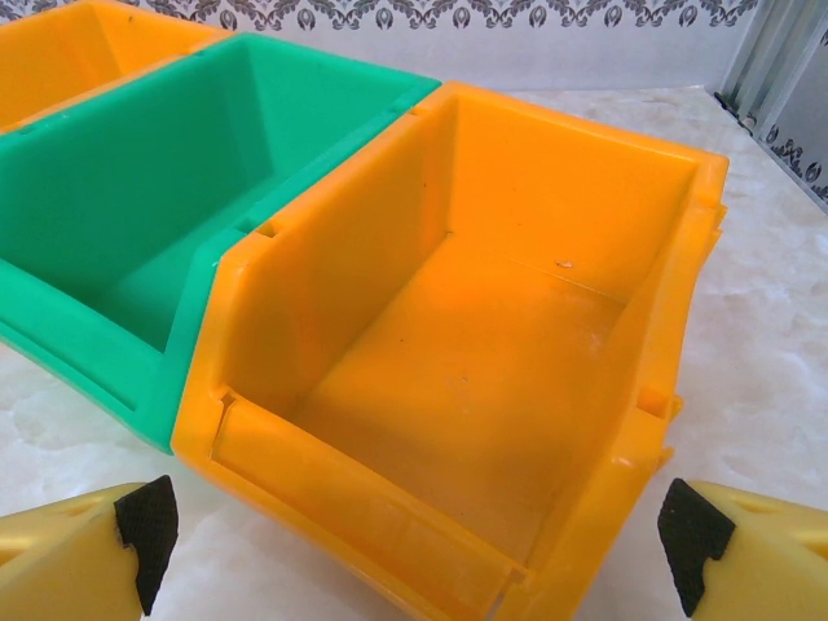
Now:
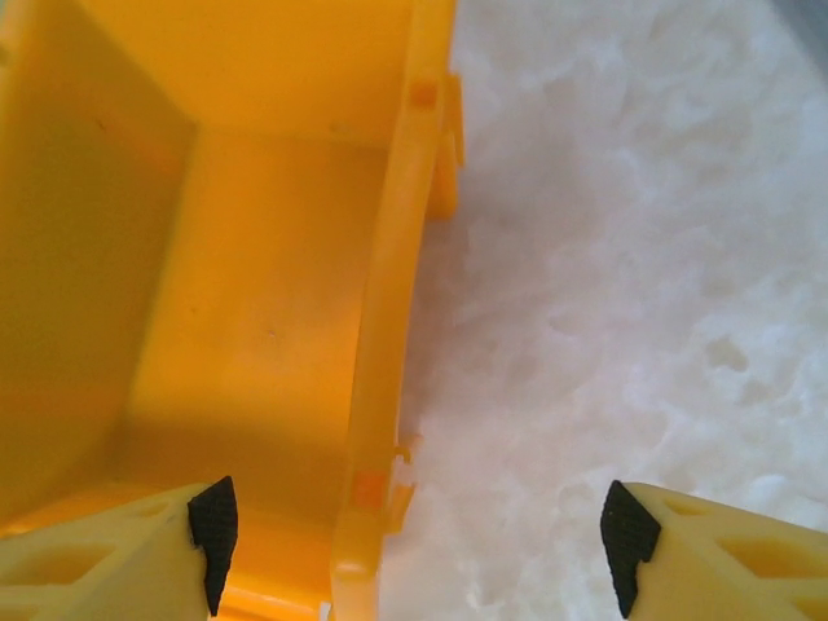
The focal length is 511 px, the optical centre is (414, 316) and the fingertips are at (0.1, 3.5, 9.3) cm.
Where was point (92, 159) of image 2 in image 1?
[409, 198]
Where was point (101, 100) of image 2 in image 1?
[431, 172]
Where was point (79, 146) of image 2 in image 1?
[410, 185]
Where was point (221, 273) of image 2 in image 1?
[435, 325]
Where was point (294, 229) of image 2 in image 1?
[506, 318]
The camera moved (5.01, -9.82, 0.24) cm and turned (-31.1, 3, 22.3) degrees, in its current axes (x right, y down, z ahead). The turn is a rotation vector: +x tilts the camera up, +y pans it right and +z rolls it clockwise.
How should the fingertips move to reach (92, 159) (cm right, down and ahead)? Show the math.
In image 1: (409, 198)
Lens distortion: small
Corrected for the turn = (409, 198) rotated by (31.1, -3, -22.3) degrees = (248, -148)
Parallax in y = -148 - 159 = -307 px
Pixels from centre = -148 - 316 = -464 px
Depth = (focal length * move down - pixels from centre * move ahead) / parallax = (511 * (-9.82) - (-464) * 0.24) / (-307) = (-5018.02 - (-111.36)) / (-307) = -4906.66 / (-307) = 16.0 cm
Right of the camera = (x - centre x) * depth / focal length = (92 - 414) * 16.0 / 511 = -10.1 cm
Down from the camera = (y - centre y) * depth / focal length = (159 - 316) * 16.0 / 511 = -4.9 cm
Offset = (right, down, depth) - fingertips = (-10.1, -4.9, 16.0) - (0.1, 3.5, 9.3) = (-10.2, -8.4, 6.7) cm
Between the fingers? no
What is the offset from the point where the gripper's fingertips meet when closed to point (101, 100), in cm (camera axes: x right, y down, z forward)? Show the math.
In image 1: (431, 172)
Lens distortion: small
Corrected for the turn = (431, 172) rotated by (31.1, -3, -22.3) degrees = (258, -207)
Parallax in y = -207 - 100 = -307 px
Pixels from centre = -207 - 316 = -523 px
Depth = (focal length * move down - pixels from centre * move ahead) / parallax = (511 * (-9.82) - (-523) * 0.24) / (-307) = (-5018.02 - (-125.52)) / (-307) = -4892.5 / (-307) = 15.9 cm
Right of the camera ~ -9.9 cm
Down from the camera ~ -6.8 cm
Offset = (right, down, depth) - fingertips = (-9.9, -6.8, 15.9) - (0.1, 3.5, 9.3) = (-10.0, -10.3, 6.6) cm
Between the fingers? no
